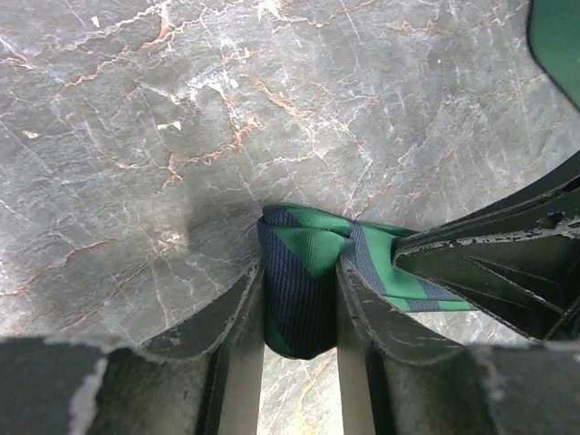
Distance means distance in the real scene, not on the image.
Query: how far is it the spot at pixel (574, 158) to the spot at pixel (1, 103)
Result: approximately 21.3 centimetres
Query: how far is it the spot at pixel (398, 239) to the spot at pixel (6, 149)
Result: approximately 17.3 centimetres
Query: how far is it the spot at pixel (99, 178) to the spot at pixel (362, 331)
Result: approximately 10.5 centimetres
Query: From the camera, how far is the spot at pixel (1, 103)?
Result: approximately 12.3 centimetres
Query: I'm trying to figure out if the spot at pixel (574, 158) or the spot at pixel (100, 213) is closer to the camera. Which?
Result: the spot at pixel (100, 213)
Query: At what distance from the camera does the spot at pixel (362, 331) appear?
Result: approximately 8.1 centimetres
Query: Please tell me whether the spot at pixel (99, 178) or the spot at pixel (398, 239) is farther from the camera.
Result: the spot at pixel (398, 239)
